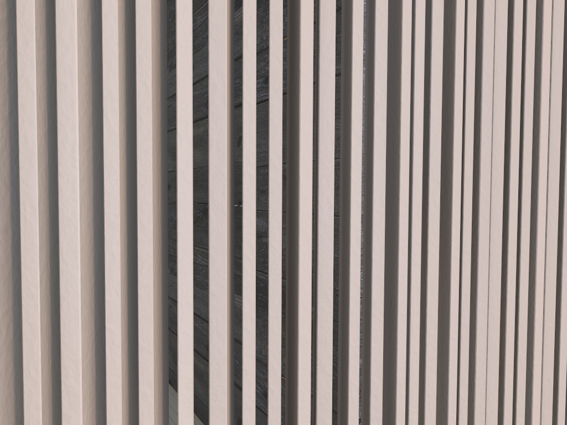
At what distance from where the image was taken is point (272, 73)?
0.45 meters

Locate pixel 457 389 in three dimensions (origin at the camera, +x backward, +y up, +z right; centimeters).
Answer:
(-60, -22, 21)

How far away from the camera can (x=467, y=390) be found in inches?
23.4

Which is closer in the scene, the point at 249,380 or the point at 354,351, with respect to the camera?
the point at 249,380

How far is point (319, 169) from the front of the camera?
484mm

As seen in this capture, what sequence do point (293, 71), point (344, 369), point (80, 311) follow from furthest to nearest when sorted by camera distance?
point (344, 369) > point (293, 71) > point (80, 311)

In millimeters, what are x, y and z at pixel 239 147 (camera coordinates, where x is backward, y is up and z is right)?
(-1715, 227, -154)

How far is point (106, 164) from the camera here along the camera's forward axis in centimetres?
38

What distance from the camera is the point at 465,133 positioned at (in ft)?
1.91

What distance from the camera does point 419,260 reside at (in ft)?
1.79

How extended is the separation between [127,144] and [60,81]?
69 mm

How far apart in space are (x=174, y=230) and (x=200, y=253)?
38 cm

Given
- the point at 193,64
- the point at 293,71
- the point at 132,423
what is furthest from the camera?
the point at 193,64

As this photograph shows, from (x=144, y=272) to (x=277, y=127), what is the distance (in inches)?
6.9

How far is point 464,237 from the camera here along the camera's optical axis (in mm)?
587

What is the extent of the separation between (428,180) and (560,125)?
0.25m

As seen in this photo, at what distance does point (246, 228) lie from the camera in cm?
44

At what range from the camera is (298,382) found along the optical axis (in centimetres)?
48

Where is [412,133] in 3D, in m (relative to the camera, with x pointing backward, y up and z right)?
(-0.54, 0.09, 0.14)

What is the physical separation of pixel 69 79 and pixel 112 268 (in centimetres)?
15

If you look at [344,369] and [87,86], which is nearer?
[87,86]

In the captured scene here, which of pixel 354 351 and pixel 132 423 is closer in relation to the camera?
pixel 132 423

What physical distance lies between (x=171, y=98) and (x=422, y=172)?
205cm
